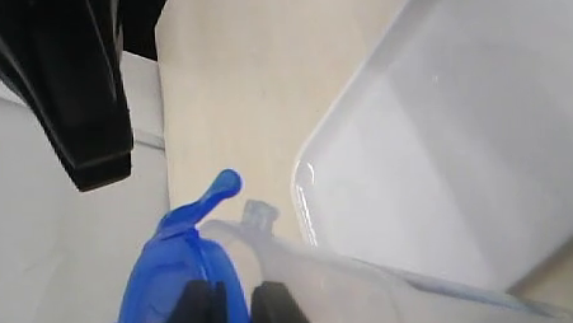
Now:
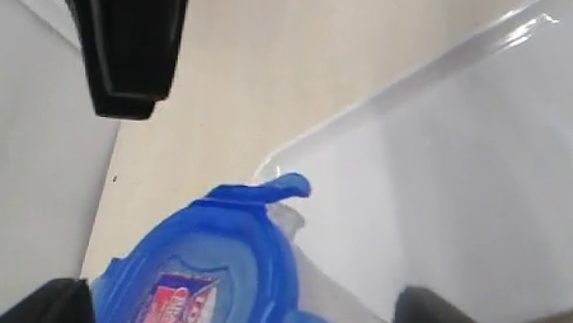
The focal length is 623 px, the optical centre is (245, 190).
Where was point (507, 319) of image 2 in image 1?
[572, 226]
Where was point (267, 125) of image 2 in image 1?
[289, 125]
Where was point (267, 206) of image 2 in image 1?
moved
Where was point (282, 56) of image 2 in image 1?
[280, 55]
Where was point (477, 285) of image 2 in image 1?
[530, 202]
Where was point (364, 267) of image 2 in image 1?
[419, 227]
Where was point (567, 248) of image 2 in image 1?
out of view
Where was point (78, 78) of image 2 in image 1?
hidden
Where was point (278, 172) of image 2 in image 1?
[312, 166]
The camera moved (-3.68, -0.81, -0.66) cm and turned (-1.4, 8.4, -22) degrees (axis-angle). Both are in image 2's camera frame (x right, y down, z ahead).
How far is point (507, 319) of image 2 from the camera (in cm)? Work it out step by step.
Match in image 1: (572, 226)
Lens distortion: small
With the camera's turn undone = (572, 226) rotated by (1.4, -8.4, 22) degrees = (433, 305)
Disparity in x = 433 - 507 = -74 px
Pixels from centre = 433 - 245 = 188 px
Depth = (focal length * move right - pixels from centre * move ahead) / disparity = (623 * (-3.68) - 188 * (-0.66)) / (-74) = (-2292.64 - (-124.08)) / (-74) = -2168.56 / (-74) = 29.3 cm
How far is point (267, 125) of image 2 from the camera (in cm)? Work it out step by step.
Match in image 1: (289, 125)
Lens distortion: small
With the camera's turn undone = (289, 125) rotated by (1.4, -8.4, 22) degrees = (224, 114)
Disparity in x = 224 - 267 = -43 px
Pixels from centre = 224 - 245 = -21 px
Depth = (focal length * move right - pixels from centre * move ahead) / disparity = (623 * (-3.68) - (-21) * (-0.66)) / (-43) = (-2292.64 - 13.86) / (-43) = -2306.5 / (-43) = 53.6 cm
